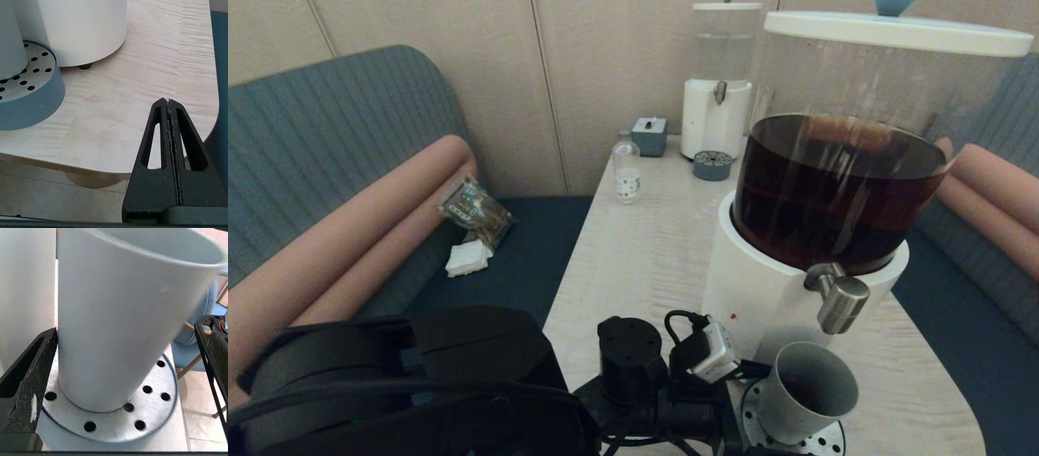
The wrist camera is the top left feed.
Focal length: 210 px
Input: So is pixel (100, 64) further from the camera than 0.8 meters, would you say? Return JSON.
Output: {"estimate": false}
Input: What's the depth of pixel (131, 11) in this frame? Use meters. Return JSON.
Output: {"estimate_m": 0.463}
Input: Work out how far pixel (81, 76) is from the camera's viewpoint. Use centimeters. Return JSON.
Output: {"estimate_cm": 33.7}
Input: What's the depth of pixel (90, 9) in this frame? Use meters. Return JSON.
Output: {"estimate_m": 0.280}
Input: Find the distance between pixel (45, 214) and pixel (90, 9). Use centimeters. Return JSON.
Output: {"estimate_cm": 89.9}
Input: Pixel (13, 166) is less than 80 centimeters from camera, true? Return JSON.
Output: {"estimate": false}
